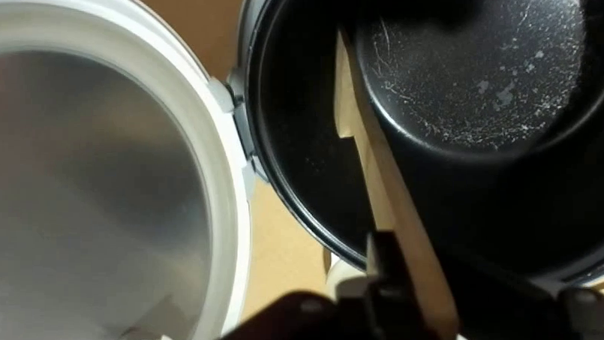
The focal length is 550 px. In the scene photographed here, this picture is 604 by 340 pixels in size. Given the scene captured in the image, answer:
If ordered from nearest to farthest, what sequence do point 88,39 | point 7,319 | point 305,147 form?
1. point 7,319
2. point 88,39
3. point 305,147

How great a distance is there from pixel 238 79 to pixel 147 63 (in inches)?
2.49

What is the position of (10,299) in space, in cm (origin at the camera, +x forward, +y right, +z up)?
(24.1, -12.8, -5.7)

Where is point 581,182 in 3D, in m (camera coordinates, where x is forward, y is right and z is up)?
(0.359, 0.184, -0.009)

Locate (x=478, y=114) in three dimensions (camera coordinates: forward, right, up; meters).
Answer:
(0.441, 0.141, 0.044)

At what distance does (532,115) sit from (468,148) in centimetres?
5.7

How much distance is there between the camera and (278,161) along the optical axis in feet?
1.198

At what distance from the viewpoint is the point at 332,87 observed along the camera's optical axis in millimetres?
425

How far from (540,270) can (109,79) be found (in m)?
0.271

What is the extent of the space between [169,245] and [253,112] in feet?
0.319

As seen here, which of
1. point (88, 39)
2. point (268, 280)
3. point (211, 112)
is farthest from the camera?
point (268, 280)

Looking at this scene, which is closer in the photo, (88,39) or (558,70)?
(88,39)

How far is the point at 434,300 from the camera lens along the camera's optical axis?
4.89 inches

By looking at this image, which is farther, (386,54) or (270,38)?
(386,54)

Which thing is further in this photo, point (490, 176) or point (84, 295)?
point (490, 176)

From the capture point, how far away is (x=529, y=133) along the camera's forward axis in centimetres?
43.3

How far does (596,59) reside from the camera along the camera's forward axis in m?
0.389

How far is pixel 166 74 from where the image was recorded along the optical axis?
12.21 inches

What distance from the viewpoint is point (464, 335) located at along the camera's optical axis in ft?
0.421

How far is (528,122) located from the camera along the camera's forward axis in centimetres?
42.9

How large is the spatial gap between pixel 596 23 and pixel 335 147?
19.8 cm

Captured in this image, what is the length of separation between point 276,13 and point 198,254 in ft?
0.499

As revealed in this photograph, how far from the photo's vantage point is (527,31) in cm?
40.0
